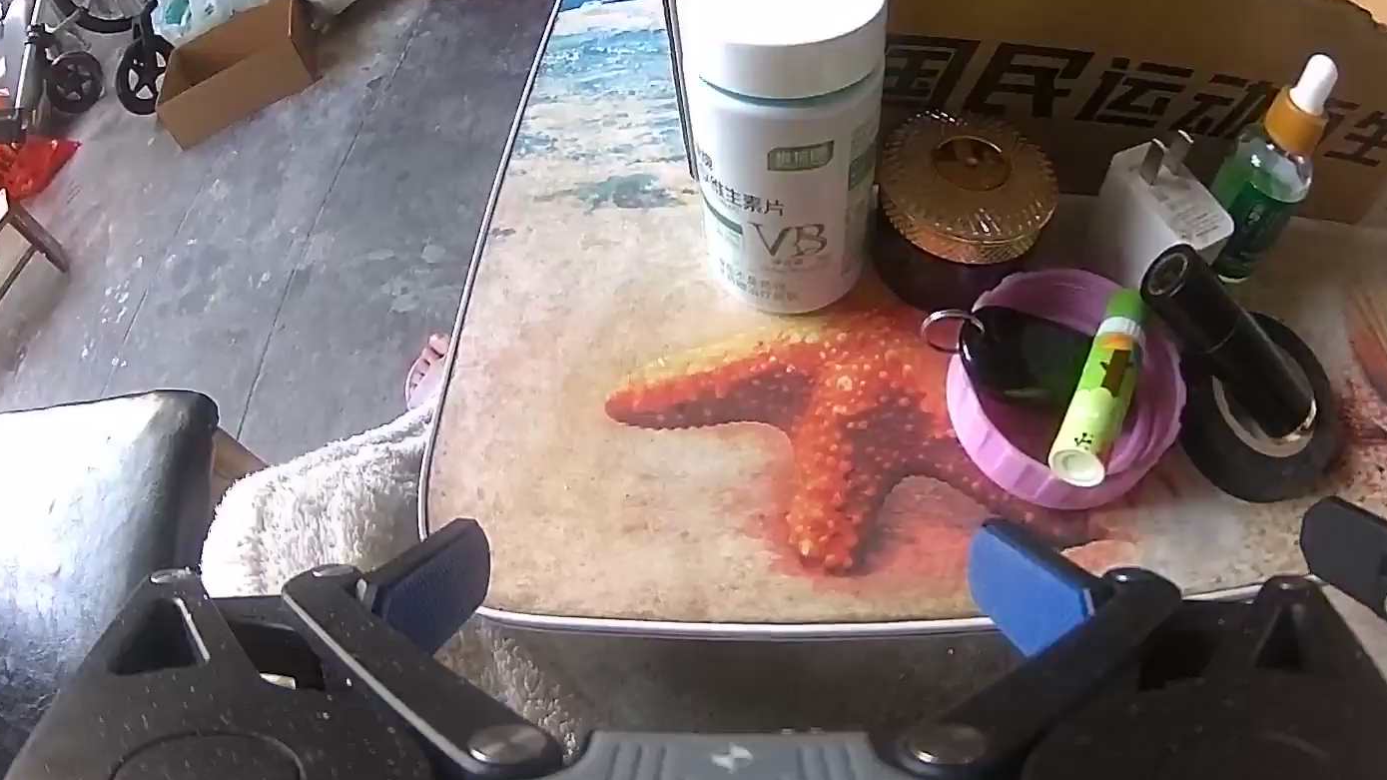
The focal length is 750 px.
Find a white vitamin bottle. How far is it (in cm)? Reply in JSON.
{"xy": [781, 25], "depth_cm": 16.2}
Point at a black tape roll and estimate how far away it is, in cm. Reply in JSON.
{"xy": [1241, 462], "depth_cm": 19.5}
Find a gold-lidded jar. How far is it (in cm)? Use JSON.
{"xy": [964, 192], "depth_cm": 21.8}
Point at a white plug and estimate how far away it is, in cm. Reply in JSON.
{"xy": [1152, 205], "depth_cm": 21.0}
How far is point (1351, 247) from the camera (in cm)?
25.2
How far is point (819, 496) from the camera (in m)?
0.218
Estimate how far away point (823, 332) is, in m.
0.247
